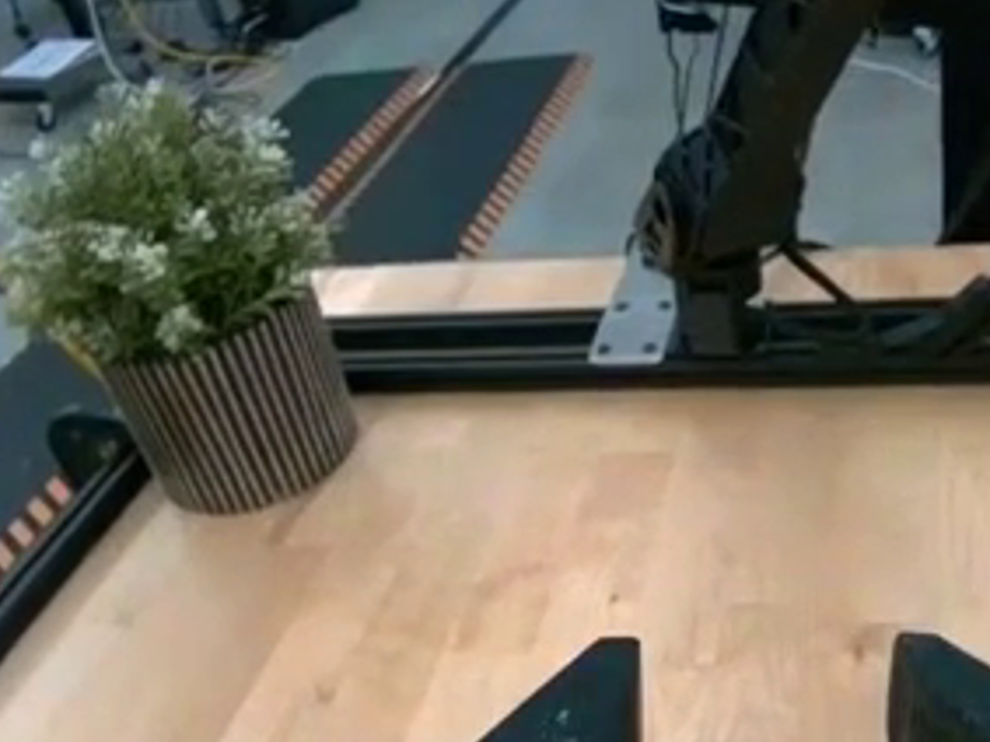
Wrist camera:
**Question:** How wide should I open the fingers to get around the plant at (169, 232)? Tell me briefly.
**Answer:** In reality, the plant at (169, 232) is 16.6 cm wide.

